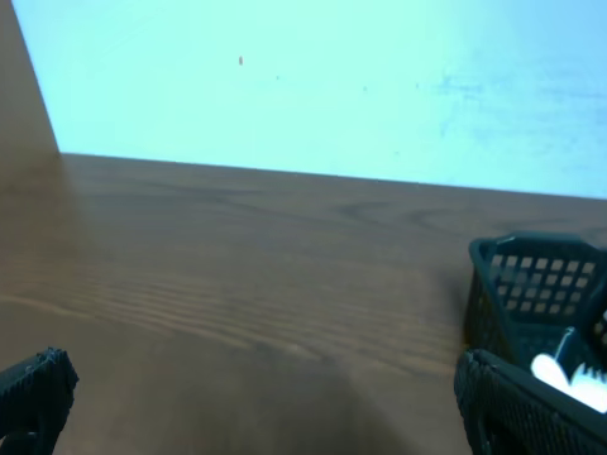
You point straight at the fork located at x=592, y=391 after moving 25 cm right and 17 cm down.
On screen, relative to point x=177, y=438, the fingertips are higher.
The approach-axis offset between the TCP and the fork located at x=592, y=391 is 15 cm.
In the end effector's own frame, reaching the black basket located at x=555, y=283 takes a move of 26 cm right, 13 cm down and 22 cm forward.
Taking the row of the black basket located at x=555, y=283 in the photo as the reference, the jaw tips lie below it.
